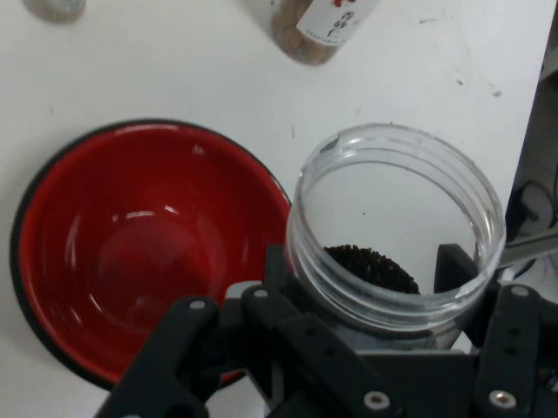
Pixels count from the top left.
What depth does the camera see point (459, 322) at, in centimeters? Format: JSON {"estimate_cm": 15.6}
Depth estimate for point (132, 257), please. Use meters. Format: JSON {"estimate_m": 0.330}
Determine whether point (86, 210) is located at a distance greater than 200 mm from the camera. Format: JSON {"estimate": true}
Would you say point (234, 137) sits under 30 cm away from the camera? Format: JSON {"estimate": false}
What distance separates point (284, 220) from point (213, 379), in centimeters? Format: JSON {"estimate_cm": 18.5}
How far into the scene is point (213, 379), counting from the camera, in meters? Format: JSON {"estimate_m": 0.138}
